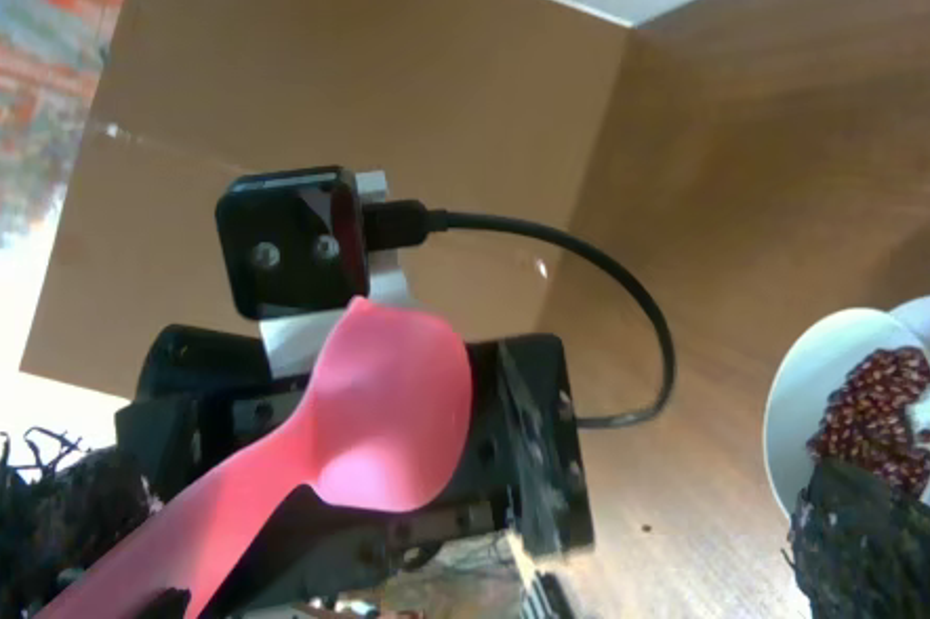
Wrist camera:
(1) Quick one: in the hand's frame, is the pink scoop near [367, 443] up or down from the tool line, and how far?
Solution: 23 mm down
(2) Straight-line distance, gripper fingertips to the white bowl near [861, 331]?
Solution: 344 mm
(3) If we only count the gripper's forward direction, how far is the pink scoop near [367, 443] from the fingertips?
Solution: 36 mm
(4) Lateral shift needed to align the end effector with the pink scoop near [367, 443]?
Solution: 23 mm left
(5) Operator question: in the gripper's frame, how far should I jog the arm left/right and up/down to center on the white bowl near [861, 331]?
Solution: 206 mm right, 128 mm down
